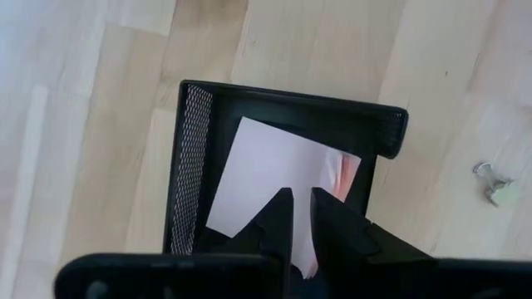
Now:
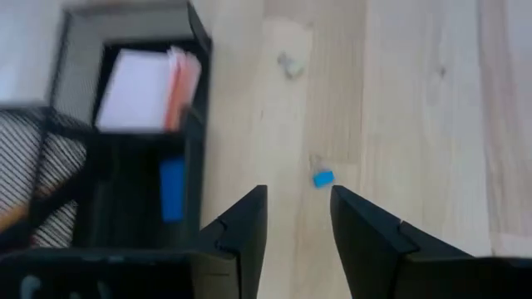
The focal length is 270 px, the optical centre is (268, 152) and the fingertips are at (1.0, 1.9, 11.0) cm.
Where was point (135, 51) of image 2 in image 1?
[263, 123]
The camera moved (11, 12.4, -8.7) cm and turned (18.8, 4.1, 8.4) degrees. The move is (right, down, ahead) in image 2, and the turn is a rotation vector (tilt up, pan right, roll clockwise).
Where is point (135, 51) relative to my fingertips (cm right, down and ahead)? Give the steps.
Same point in image 1: (263, 123)
Lens distortion: small
Corrected for the turn = (263, 123) rotated by (-18.8, -4.1, -8.4) degrees = (246, 215)
Parallax in y = 215 - 51 = 164 px
Pixels from centre = 215 - 152 = 63 px
Depth = (focal length × move down - pixels from centre × move ahead) / parallax = (270 × 12.4 - 63 × (-8.7)) / 164 = (3348 - (-548.1)) / 164 = 3896.1 / 164 = 23.8 cm
Right of the camera ≈ -11.9 cm
Down from the camera ≈ -9.0 cm
Offset = (right, down, depth) - fingertips = (-11.9, -9.0, 23.8) - (1.0, 1.9, 11.0) = (-12.9, -10.9, 12.8) cm
Is that point where the fingertips would close? no
